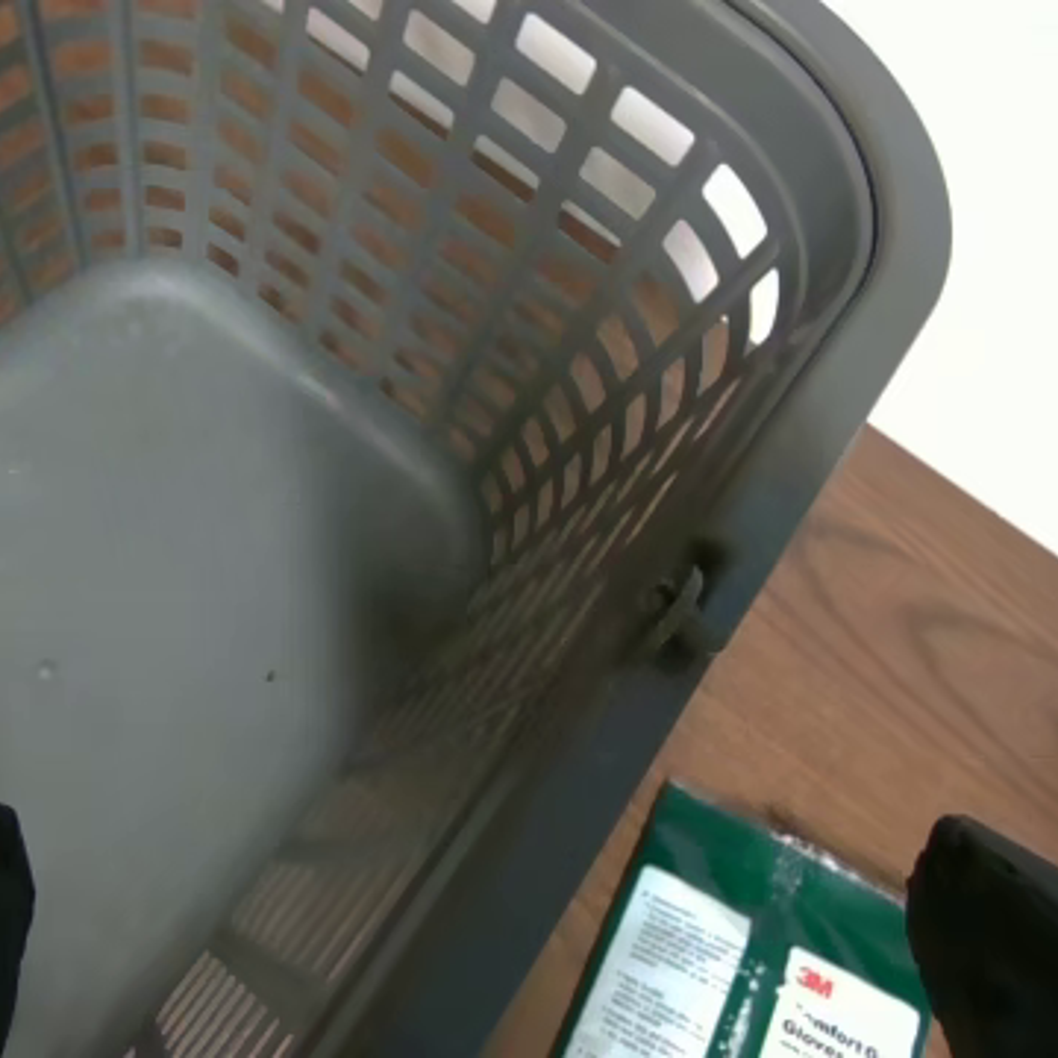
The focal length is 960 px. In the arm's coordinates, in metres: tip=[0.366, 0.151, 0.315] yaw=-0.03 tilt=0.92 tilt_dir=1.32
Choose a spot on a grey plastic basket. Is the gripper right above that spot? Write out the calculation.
Grey plastic basket: at (424, 289)
Spot straight below the gripper: (248, 936)
Gap right in the picture ≈ 0.037 m
Gap up in the picture ≈ 0.235 m
Picture right, in the arm's axes = (cos(yaw), sin(yaw)) = (cos(-0.03), sin(-0.03)) = (1.000, -0.030)
Picture up, in the arm's axes = (-sin(yaw), cos(yaw)) = (0.030, 1.000)
Move = gap right × picture right + gap up × picture up = 0.037 × (1.000, -0.030) + 0.235 × (0.030, 1.000) = (0.044, 0.234) m
Target = tip + move = (0.366, 0.151) + (0.044, 0.234) = (0.410, 0.385) m
Distance to move = √(0.044² + 0.234²) = 0.238 m
Lined up (within 0.02 m)? 0.238 ≥ 0.02, so no
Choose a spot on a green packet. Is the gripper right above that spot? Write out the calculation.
Green packet: at (750, 965)
Spot straight below the gripper: (248, 936)
Gap right in the picture ≈ 0.208 m
Gap up in the picture ≈ -0.008 m
Picture right, in the arm's axes = (cos(yaw), sin(yaw)) = (cos(-0.03), sin(-0.03)) = (1.000, -0.030)
Picture up, in the arm's axes = (-sin(yaw), cos(yaw)) = (0.030, 1.000)
Move = gap right × picture right + gap up × picture up = 0.208 × (1.000, -0.030) + (-0.008) × (0.030, 1.000) = (0.208, -0.014) m
Target = tip + move = (0.366, 0.151) + (0.208, -0.014) = (0.574, 0.137) m
Distance to move = √(0.208² + (-0.014)²) = 0.208 m
Lined up (within 0.02 m)? 0.208 ≥ 0.02, so no
